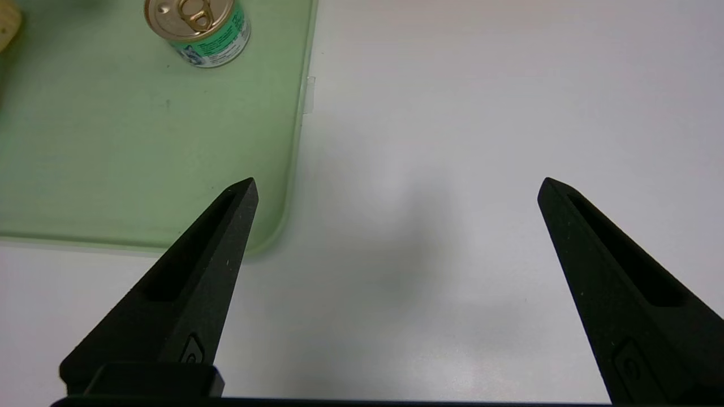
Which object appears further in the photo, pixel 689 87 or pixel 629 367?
pixel 689 87

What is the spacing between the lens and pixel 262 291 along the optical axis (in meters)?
0.24

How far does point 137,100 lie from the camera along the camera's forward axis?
0.931 feet

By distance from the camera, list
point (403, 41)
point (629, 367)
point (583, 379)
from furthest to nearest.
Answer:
point (403, 41)
point (583, 379)
point (629, 367)

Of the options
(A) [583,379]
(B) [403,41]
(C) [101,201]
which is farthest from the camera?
(B) [403,41]

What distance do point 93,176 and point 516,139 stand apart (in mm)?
307

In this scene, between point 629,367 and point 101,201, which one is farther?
point 101,201

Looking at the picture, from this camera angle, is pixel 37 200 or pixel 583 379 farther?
pixel 37 200

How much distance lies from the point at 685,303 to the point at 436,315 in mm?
164

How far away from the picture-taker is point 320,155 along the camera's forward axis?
0.871 feet

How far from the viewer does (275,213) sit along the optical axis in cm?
25.3

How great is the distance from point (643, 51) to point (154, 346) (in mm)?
361

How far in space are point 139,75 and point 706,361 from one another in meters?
0.35

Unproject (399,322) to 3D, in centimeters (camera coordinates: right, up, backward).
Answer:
(2.1, -7.1, -23.0)

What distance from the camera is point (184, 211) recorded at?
256 mm

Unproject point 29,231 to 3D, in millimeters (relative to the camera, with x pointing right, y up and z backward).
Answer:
(-236, -16, -257)

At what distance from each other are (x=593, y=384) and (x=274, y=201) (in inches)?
8.99

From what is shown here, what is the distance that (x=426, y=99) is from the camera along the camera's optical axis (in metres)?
0.28

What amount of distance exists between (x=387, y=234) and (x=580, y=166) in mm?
143

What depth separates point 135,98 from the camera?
11.21 inches

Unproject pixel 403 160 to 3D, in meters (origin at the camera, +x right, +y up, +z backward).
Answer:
(0.027, 0.034, -0.262)

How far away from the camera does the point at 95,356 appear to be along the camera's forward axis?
0.210 ft

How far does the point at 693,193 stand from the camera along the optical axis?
244 millimetres
